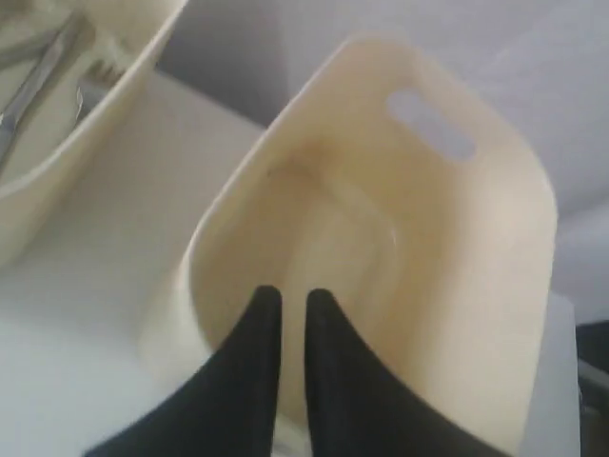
In terms of distance to the camera, which is greater: the point at (360, 219) or the point at (20, 131)? -> The point at (360, 219).
Depth of the point at (538, 319) from the viewer? A rough figure will do. Don't use digits. -> Twenty-six centimetres.
Nearer to camera: the point at (368, 152), or the point at (481, 155)? -> The point at (481, 155).
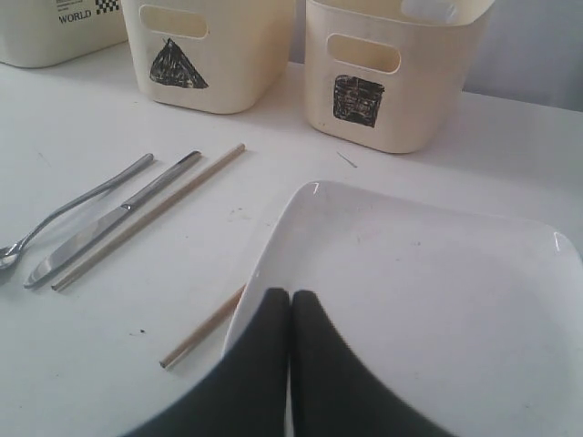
In terms of distance to the camera, which is greater: the point at (519, 155) or the point at (455, 287)? -> The point at (519, 155).
Depth of the point at (175, 17) from the viewer? A rough figure will do. Don't use digits. -> Fifty-two centimetres.
Nearer to camera: the point at (271, 62), or the point at (269, 174)? -> The point at (269, 174).
